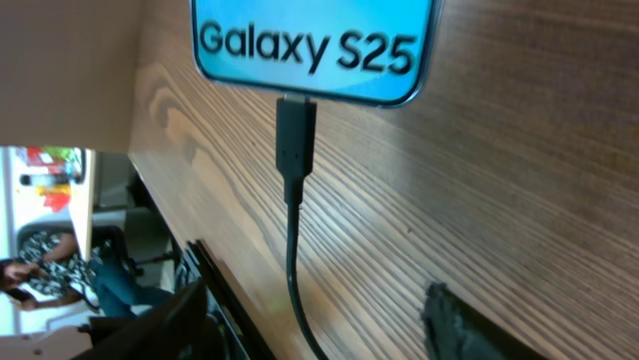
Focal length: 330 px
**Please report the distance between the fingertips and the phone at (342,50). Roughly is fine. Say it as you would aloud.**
seven centimetres

